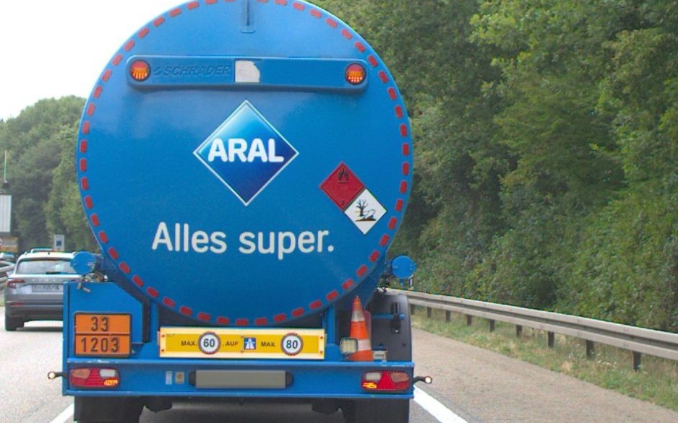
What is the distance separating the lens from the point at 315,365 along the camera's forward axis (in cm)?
1637

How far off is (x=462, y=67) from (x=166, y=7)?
1681 inches

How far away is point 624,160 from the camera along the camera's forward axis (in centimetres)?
4997

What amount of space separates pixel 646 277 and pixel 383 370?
2999cm

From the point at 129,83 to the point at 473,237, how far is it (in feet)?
193

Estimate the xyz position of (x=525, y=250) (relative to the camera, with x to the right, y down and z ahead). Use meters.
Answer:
(5.18, 1.06, 68.75)

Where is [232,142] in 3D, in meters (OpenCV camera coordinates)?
(-0.71, -0.46, 16.54)

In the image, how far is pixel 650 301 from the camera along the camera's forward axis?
4536 cm

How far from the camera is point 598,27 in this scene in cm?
3722

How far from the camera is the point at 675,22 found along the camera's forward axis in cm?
3362

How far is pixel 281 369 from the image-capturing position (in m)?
16.4

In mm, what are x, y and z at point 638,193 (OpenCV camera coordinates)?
(6500, -401, 53867)

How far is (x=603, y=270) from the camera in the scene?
50802 millimetres

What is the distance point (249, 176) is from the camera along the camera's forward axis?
16.6 metres

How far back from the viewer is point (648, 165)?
145 feet

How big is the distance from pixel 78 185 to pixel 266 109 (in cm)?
140
